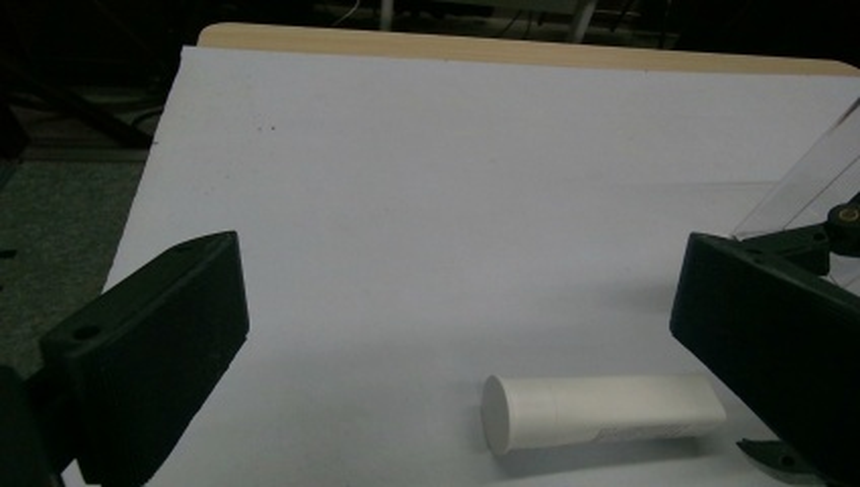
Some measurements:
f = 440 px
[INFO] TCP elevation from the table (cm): 8.8
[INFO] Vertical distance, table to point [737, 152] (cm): 0.0
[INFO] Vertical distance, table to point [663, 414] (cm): 2.0
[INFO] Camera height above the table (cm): 17.0
